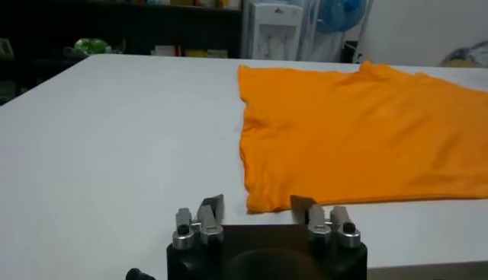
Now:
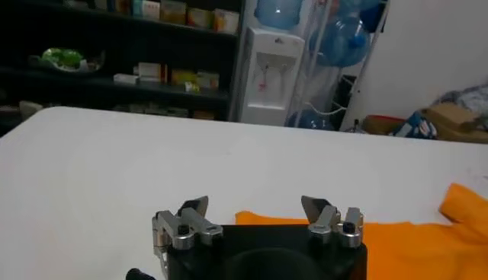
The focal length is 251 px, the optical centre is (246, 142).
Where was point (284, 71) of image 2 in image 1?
[285, 40]
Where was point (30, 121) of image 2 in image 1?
[86, 60]
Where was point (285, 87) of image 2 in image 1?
[288, 55]
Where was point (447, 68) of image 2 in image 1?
[453, 24]
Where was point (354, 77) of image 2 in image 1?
[356, 42]
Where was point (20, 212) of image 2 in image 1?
[94, 92]
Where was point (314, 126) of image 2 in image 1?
hidden
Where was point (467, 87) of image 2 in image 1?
[476, 43]
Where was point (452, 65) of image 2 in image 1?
[459, 21]
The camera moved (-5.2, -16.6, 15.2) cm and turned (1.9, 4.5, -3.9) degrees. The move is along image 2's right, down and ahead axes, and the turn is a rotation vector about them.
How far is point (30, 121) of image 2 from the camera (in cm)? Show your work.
In image 1: (86, 60)
Lens distortion: small
Corrected for the turn = (86, 60) rotated by (-1.9, -4.5, 3.9) degrees = (65, 53)
Disparity in y = 53 - 121 = -68 px
Pixels from centre = 53 - 142 = -89 px
Depth = (focal length × move down - pixels from centre × move ahead) / disparity = (251 × (-16.6) - (-89) × 15.2) / (-68) = (-4166.6 - (-1352.8)) / (-68) = -2813.8 / (-68) = 41.4 cm
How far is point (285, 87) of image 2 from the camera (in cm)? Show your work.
In image 1: (288, 55)
Lens distortion: small
Corrected for the turn = (288, 55) rotated by (-1.9, -4.5, 3.9) degrees = (273, 67)
Disparity in y = 67 - 87 = -20 px
Pixels from centre = 67 - 142 = -75 px
Depth = (focal length × move down - pixels from centre × move ahead) / disparity = (251 × (-16.6) - (-75) × 15.2) / (-20) = (-4166.6 - (-1140)) / (-20) = -3026.6 / (-20) = 151.3 cm
